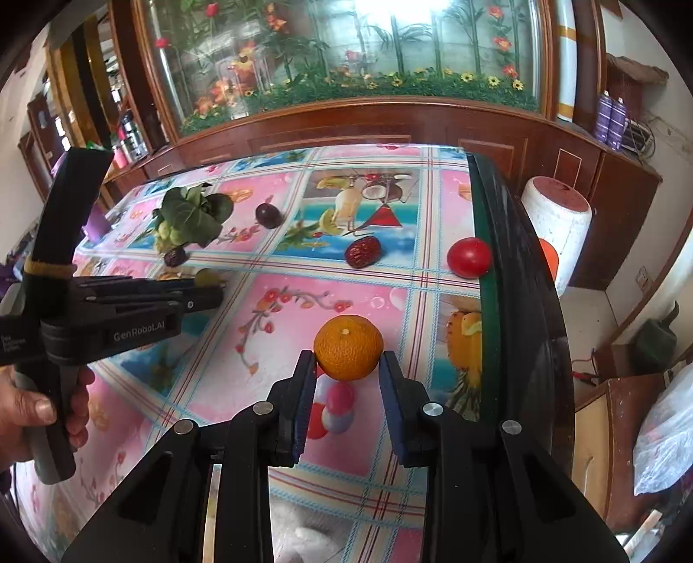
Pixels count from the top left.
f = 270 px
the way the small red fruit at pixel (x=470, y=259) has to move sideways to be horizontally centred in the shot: left.
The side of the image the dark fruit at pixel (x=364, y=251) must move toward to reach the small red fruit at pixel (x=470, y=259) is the right.
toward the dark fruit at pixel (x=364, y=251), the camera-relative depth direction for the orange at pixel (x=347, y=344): farther
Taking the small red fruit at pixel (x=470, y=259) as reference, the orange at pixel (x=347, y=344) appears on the left side in the photo.
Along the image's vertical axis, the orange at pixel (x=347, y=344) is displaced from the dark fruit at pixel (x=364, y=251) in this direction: down.
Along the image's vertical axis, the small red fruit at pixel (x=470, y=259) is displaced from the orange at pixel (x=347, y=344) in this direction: up.
